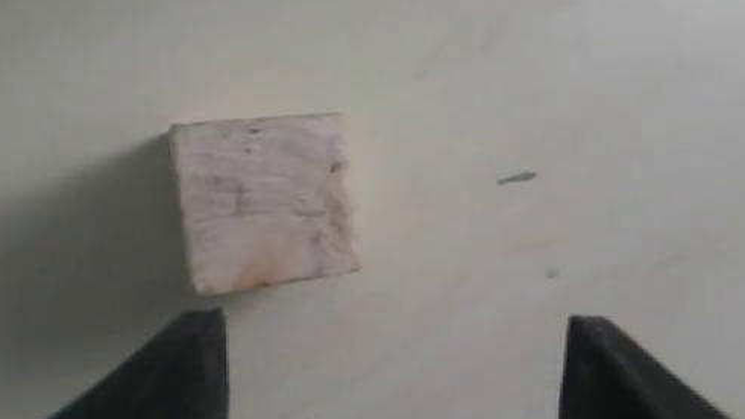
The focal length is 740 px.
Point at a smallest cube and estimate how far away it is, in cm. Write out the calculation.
Position in the image: (266, 204)
Endpoints: (181, 212), (347, 189)
Apparent size = √((347 - 181)² + (212 - 189)²) = 168 px
Actual size ≈ 3.7 cm
Distance = focal length × actual size / apparent size = 740 × 3.7 / 168 = 16.3 cm
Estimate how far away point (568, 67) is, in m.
0.236
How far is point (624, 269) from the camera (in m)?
0.243
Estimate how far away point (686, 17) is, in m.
0.249
